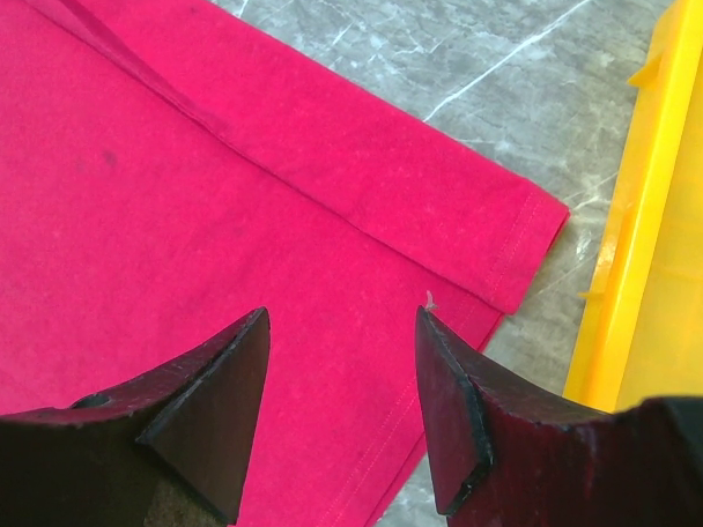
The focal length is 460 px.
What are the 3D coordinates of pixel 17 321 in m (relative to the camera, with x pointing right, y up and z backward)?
(-0.207, -0.036, -0.282)

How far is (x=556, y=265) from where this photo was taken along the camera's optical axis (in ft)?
0.86

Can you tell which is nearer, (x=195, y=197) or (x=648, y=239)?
(x=648, y=239)

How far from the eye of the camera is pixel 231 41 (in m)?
0.28

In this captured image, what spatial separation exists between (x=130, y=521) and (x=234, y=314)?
21.0cm

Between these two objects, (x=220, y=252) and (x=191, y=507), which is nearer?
(x=191, y=507)

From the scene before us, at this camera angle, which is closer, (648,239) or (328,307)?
(648,239)

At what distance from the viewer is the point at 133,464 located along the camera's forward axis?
0.202 feet

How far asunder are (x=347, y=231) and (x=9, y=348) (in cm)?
22.2

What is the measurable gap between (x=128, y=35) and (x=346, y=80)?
0.465 ft

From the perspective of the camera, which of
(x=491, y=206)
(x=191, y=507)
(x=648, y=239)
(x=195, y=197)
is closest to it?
(x=191, y=507)

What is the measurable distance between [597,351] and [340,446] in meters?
0.15

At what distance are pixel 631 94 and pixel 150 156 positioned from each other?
0.957 ft

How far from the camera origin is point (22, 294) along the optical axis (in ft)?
0.93

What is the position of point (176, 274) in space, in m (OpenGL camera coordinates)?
(-0.106, -0.007, -0.276)

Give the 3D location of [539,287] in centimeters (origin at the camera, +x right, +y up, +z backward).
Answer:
(10.9, -1.4, -26.1)

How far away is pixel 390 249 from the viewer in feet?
0.88

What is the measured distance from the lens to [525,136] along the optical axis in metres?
0.27

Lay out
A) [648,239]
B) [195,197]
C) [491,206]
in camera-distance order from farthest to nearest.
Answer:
[195,197] > [491,206] > [648,239]

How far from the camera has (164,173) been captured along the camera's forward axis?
11.02 inches

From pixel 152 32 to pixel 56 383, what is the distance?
0.739 ft

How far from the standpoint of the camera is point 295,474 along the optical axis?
0.26 metres

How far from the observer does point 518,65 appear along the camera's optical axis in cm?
27.0
